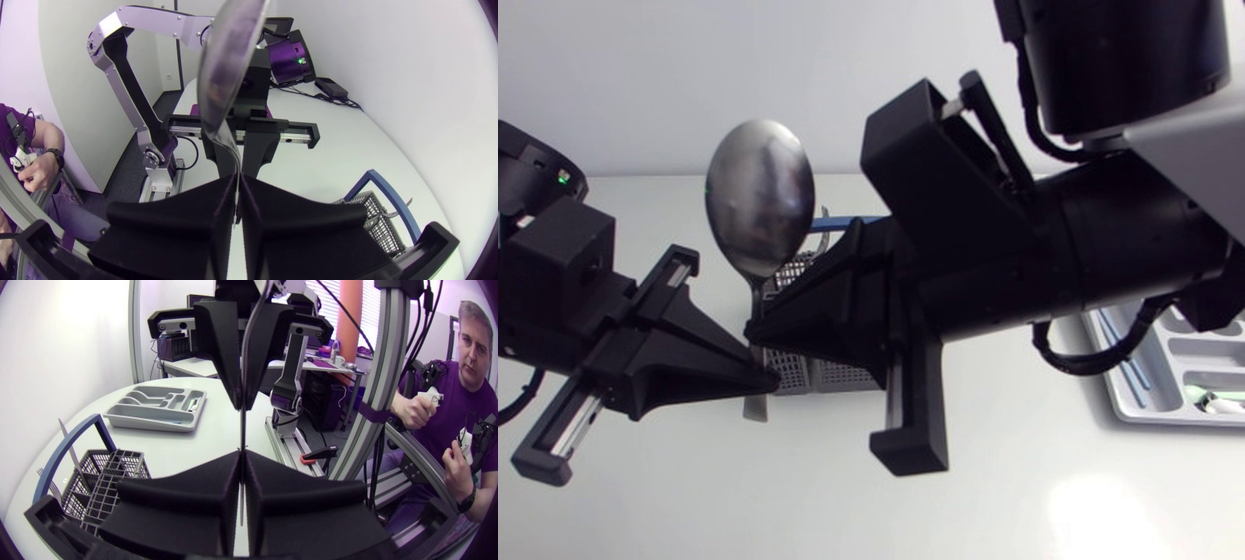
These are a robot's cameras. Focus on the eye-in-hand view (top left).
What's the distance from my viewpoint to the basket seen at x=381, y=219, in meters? 0.266 meters
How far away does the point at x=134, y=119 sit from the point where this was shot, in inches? 12.1 inches
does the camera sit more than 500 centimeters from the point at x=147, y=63 no
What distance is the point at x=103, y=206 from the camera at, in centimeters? 100.8 centimeters
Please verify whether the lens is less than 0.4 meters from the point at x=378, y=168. no
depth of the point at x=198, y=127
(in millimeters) 172 millimeters
